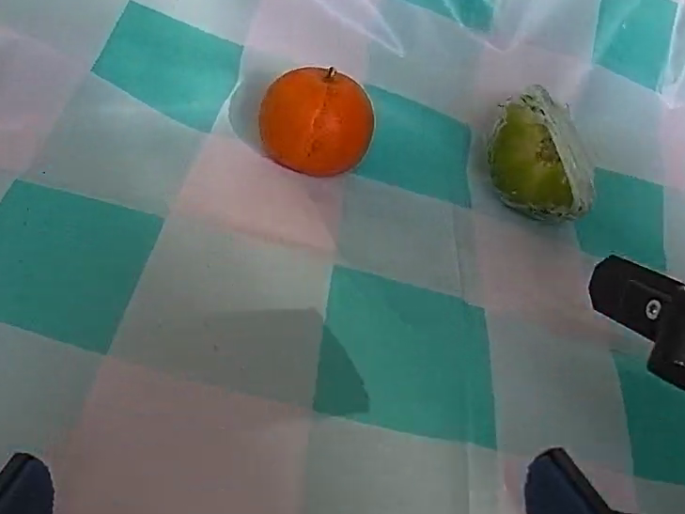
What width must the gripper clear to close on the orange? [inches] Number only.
1.7
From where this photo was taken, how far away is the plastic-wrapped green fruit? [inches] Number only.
8.5
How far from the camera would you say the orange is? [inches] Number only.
8.0
